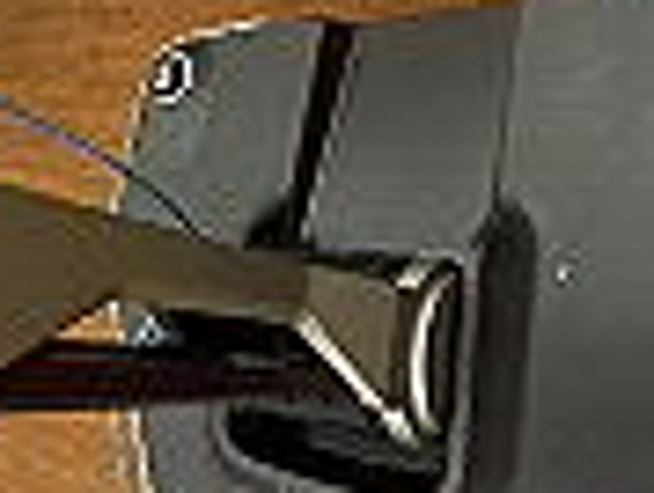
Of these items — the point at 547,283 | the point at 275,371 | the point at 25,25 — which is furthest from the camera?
the point at 25,25

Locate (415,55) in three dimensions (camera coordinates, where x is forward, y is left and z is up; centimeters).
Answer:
(60.5, -8.2, 17.7)

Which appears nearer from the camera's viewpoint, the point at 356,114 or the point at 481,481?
the point at 481,481

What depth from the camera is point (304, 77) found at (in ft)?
2.011

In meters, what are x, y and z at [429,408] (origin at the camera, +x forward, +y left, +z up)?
(0.412, -0.065, -0.101)

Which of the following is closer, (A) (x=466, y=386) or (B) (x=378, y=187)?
(A) (x=466, y=386)

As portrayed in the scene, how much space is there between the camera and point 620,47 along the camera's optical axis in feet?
1.491

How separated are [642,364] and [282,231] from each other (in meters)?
0.309

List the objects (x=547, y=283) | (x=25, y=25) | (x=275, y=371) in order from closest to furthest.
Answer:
(x=275, y=371) → (x=547, y=283) → (x=25, y=25)

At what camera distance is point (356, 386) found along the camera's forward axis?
39.0cm

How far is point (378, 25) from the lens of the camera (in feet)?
2.109

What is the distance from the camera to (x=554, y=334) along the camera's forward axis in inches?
17.05

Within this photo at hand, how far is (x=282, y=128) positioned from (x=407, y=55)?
134 millimetres

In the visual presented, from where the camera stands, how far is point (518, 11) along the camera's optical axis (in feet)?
1.839

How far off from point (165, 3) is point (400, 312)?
745 millimetres

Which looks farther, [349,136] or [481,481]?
[349,136]

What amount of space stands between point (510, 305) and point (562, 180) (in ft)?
0.314

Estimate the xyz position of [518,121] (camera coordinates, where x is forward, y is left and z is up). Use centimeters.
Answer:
(48.2, -14.2, 9.3)

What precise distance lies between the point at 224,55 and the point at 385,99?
0.598 ft

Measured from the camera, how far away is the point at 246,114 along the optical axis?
2.106ft

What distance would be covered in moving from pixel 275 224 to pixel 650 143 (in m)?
0.309

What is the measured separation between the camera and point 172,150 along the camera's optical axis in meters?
0.685

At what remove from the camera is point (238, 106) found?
2.132 feet
